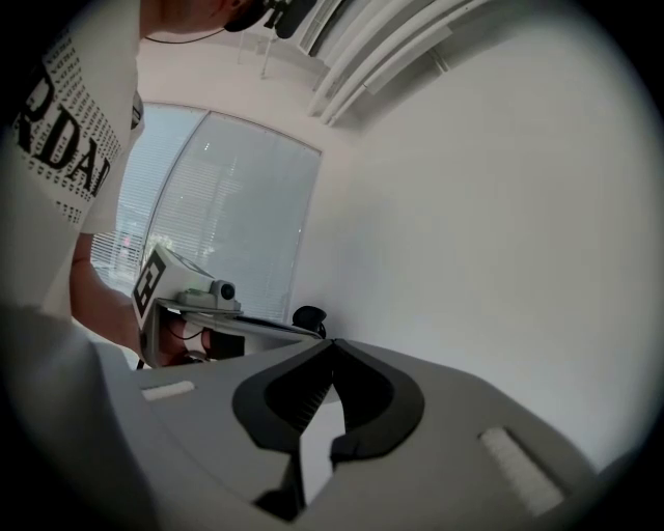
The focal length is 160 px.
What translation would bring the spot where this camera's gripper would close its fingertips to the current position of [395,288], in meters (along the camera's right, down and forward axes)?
(0.300, 0.066, 0.591)

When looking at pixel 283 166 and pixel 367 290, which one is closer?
pixel 367 290

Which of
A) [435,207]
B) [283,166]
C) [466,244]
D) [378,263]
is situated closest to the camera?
[466,244]

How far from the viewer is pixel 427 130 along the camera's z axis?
2.060 ft

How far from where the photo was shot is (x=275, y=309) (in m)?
1.10

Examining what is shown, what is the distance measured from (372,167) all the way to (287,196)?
671mm

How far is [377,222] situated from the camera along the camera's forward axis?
0.90 m

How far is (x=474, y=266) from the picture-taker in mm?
416

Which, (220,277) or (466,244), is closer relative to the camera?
(466,244)

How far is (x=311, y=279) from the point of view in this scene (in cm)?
121.0

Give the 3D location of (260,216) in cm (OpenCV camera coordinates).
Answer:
(-51.0, -33.5, 103.0)

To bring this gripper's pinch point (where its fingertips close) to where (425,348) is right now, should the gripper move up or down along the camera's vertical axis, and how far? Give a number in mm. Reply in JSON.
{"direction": "down", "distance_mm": 271}

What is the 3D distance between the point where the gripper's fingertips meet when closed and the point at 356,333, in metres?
0.84

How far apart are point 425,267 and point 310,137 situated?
4.634 feet

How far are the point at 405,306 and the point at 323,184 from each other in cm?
112.4

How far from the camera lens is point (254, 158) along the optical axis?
97.9 centimetres

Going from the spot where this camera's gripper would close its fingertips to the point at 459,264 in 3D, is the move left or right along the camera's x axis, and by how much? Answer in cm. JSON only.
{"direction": "right", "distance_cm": 45.1}

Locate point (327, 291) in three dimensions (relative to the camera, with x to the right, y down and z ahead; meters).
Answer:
(-0.044, 0.227, 1.230)

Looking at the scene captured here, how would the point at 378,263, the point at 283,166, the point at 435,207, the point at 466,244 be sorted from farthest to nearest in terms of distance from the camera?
the point at 283,166, the point at 378,263, the point at 435,207, the point at 466,244

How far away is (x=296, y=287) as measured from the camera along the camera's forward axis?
115.6 centimetres

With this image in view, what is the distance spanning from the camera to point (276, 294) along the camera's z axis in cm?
110.0

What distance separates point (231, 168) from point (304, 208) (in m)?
0.63

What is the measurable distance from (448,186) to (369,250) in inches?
20.70

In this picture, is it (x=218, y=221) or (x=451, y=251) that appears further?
(x=218, y=221)

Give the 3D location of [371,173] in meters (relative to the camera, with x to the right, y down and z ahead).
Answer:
(0.283, -0.652, 1.030)

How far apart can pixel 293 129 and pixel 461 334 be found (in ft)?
5.74

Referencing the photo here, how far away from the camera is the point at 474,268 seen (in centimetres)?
41.5
